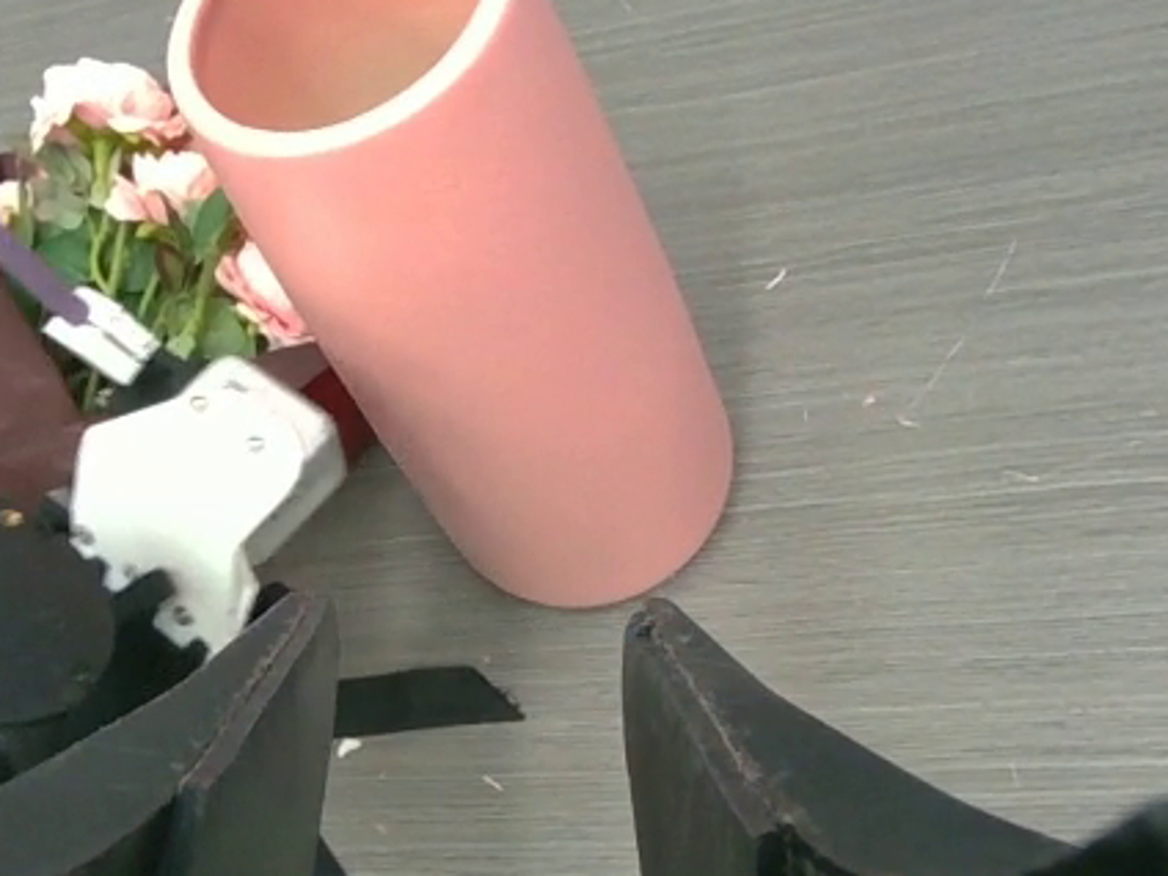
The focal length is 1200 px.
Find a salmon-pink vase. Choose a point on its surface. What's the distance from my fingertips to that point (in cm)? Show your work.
Where the fingertips would meet: pixel (471, 625), depth: about 14.9 cm
Salmon-pink vase: pixel (376, 67), depth: about 32.5 cm
Ahead = object depth - fingertip depth = 32.5 - 14.9 = 17.6 cm
Right of the fingertips: about -3.0 cm
Down from the fingertips: about -13.1 cm
Straight-line distance = sqrt(ahead^2 + right^2 + down^2) = sqrt(17.6^2 + (-3.0)^2 + (-13.1)^2) = 22.1 cm
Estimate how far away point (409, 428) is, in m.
0.368
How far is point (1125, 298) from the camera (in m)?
0.474
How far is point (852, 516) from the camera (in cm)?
47.1
